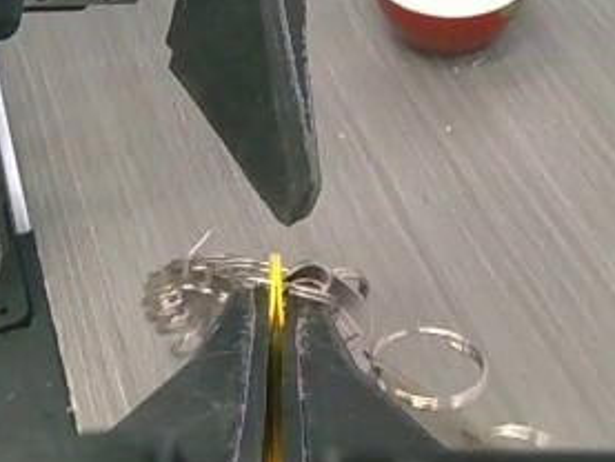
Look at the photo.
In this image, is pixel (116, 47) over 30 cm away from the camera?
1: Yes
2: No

1

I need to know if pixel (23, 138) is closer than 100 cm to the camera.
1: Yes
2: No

1

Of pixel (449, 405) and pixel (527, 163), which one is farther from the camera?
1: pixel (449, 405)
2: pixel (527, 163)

2

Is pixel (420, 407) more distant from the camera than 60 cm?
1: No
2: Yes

1

